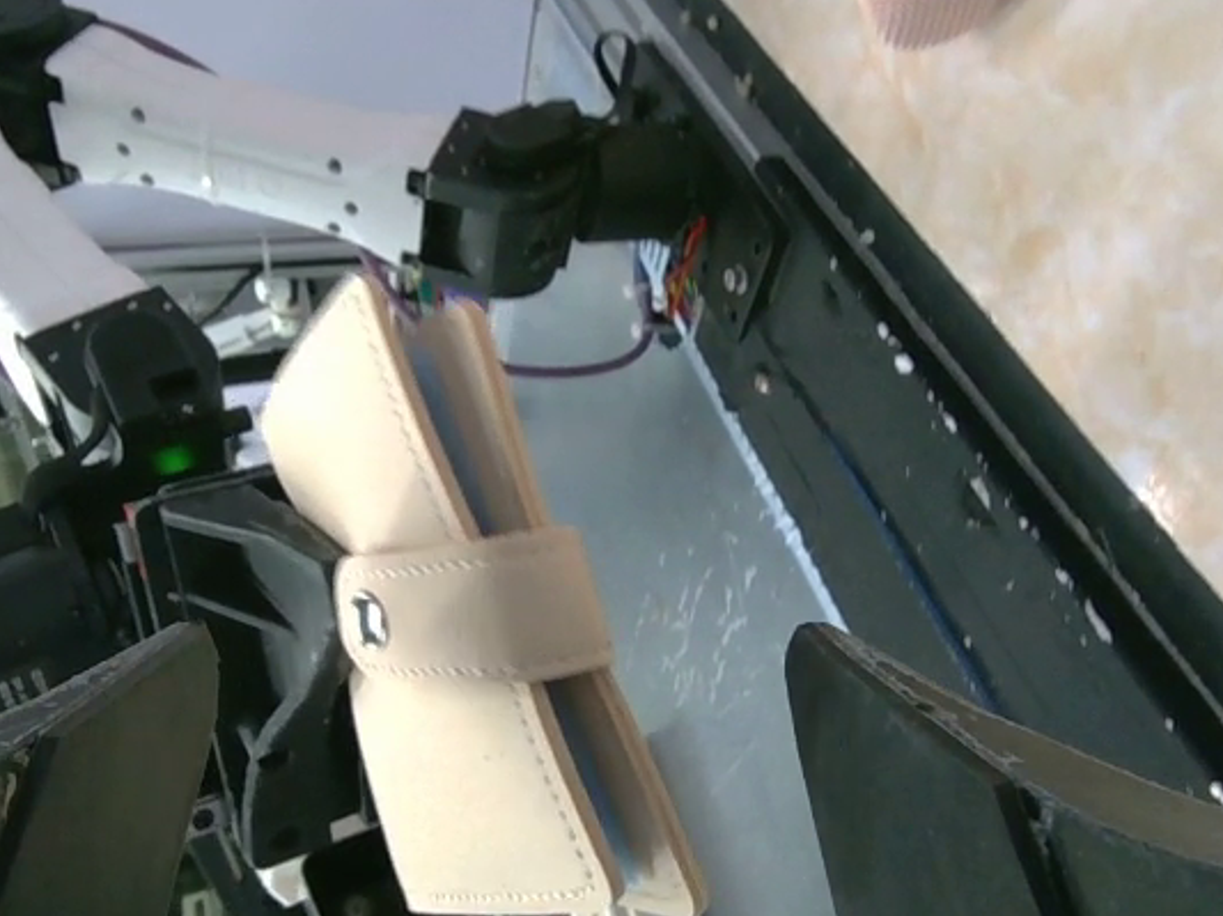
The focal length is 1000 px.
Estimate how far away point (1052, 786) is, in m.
0.086
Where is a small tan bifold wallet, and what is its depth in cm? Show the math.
Location: (531, 825)
Endpoints: (337, 288), (562, 912)
Apparent size = √((562 − 337)² + (912 − 288)²) = 663 px
True size ≈ 10.2 cm
Depth = focal length × true size ÷ apparent size = 1000 × 10.2 ÷ 663 = 15.4 cm
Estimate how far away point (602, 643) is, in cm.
14.7
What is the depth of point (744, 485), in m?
0.525
